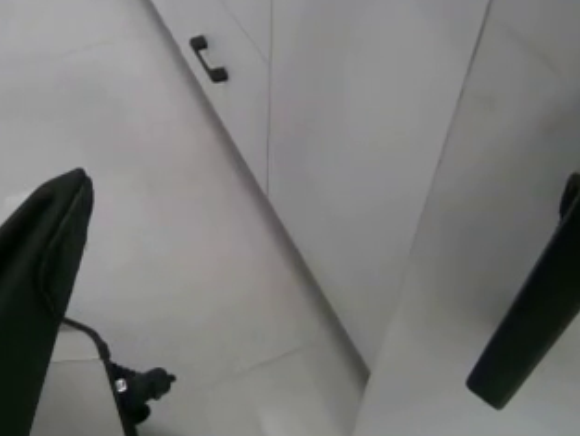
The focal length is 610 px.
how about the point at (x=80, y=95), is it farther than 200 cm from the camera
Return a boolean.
False
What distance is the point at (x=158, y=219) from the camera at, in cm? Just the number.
93.2
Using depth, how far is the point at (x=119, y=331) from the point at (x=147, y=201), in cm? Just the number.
22.4
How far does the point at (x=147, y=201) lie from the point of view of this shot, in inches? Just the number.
37.6
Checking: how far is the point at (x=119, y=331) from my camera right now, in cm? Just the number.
81.9
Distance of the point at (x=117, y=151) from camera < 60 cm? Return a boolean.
False
